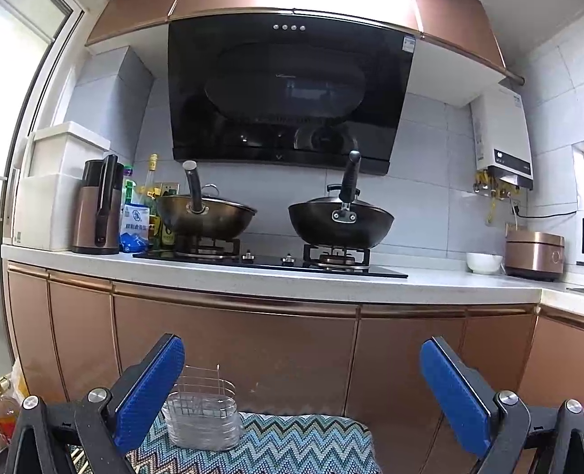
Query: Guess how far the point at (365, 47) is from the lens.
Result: around 30.2 in
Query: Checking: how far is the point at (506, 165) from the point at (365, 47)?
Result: around 33.5 in
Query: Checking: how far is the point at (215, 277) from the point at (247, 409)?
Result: around 12.6 in
